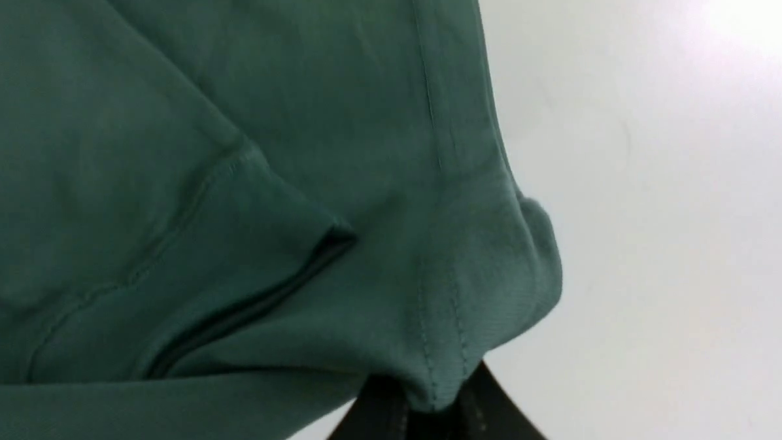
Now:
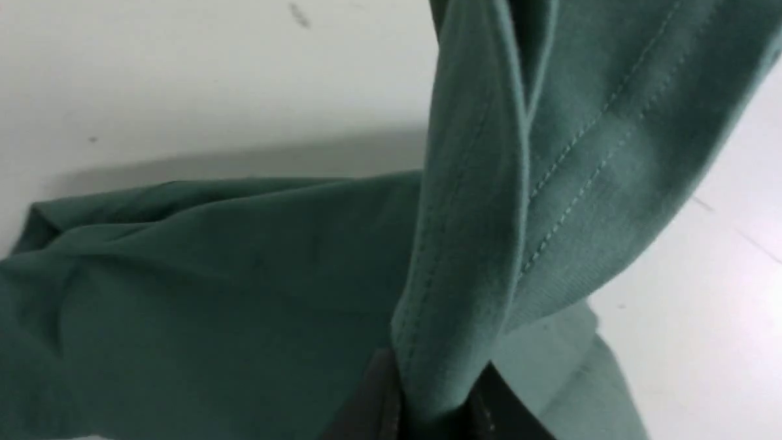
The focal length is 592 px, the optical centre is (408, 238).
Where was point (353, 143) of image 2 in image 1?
out of view
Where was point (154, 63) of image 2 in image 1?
out of view
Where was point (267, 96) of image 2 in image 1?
out of view
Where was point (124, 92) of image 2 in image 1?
out of view
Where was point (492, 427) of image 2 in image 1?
on the gripper
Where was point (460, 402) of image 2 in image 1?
on the gripper
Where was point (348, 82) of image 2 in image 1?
out of view
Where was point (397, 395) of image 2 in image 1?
on the gripper
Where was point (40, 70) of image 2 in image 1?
out of view
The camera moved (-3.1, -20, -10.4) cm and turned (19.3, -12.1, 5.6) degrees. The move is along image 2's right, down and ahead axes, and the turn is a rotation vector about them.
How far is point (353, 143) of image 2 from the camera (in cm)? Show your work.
Match in image 1: out of view, so can't triangulate
Depth by eye: about 37.5 cm
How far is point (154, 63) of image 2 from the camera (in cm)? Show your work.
Match in image 1: out of view, so can't triangulate
Depth by eye: about 38.8 cm
